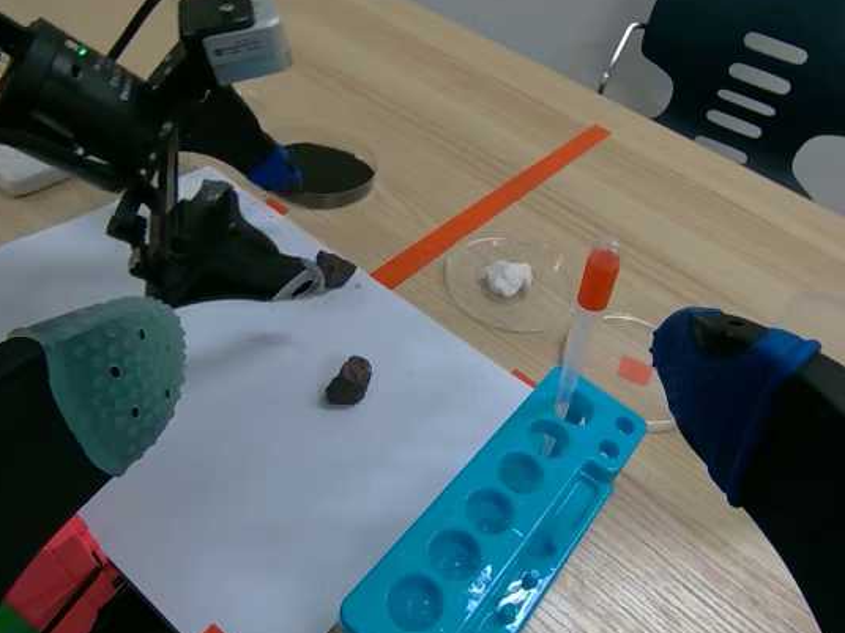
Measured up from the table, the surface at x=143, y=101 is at 11.5 centimeters.
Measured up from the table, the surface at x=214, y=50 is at 14.7 centimeters.
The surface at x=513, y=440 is 7.4 centimeters above the table.
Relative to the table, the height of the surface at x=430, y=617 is 7.1 centimeters.
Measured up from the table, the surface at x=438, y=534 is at 7.4 centimeters.
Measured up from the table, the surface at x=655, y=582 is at 0.0 centimeters.
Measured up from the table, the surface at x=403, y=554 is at 7.4 centimeters.
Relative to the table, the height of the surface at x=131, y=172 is 8.8 centimeters.
